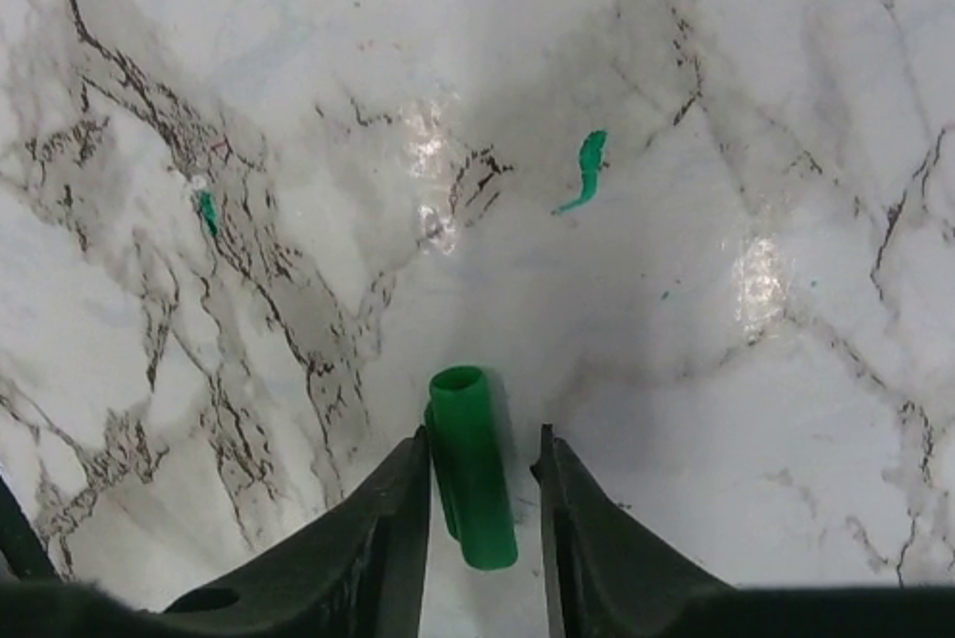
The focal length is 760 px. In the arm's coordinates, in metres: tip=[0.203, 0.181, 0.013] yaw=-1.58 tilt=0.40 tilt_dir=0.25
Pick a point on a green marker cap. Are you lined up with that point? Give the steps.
Green marker cap: at (461, 423)
Where the gripper would land: (484, 454)
Gap right in the picture: about -0.003 m
Gap up in the picture: about 0.010 m
Picture right, in the arm's axes = (cos(yaw), sin(yaw)) = (cos(-1.58), sin(-1.58)) = (-0.009, -1.000)
Picture up, in the arm's axes = (-sin(yaw), cos(yaw)) = (1.000, -0.009)
Move = gap right * picture right + gap up * picture up = -0.003 * (-0.009, -1.000) + 0.010 * (1.000, -0.009) = (0.010, 0.003) m
New position = tip + move = (0.203, 0.181) + (0.010, 0.003) = (0.213, 0.184) m
Length of the move = sqrt(0.010^2 + 0.003^2) = 0.010 m
Lined up (within 0.02 m)? 0.010 < 0.02, so yes
